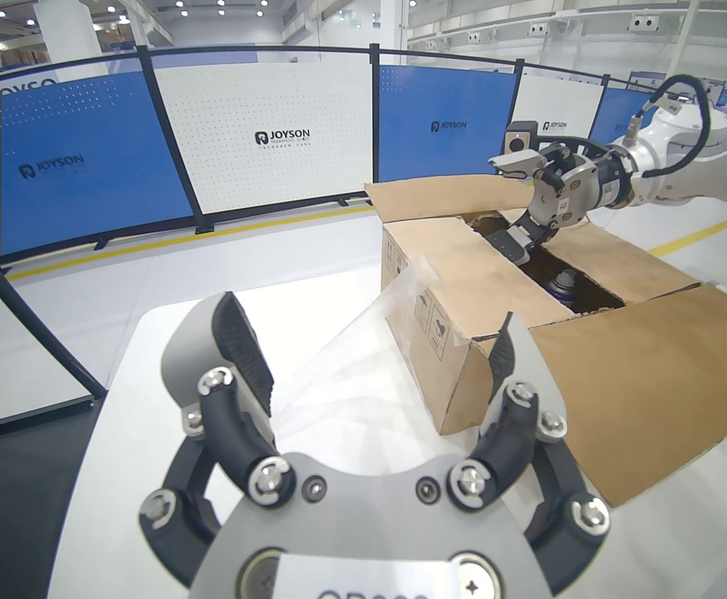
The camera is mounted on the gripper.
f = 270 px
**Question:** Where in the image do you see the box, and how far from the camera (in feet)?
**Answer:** <424, 300>, 0.9 feet

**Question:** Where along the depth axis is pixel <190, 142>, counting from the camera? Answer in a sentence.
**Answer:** Its depth is about 5.7 feet.

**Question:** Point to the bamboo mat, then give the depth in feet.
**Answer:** I don't see the bamboo mat anywhere in the frame.

